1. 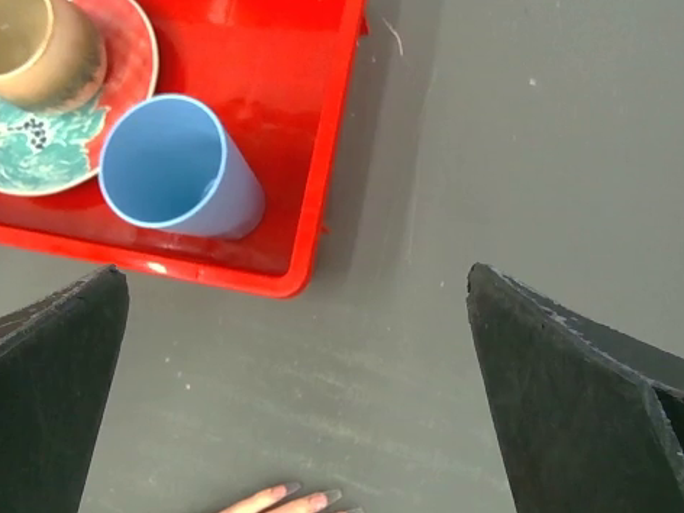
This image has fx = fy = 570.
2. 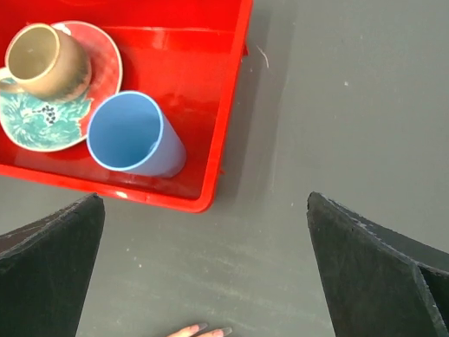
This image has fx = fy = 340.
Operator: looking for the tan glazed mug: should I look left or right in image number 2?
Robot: Left.
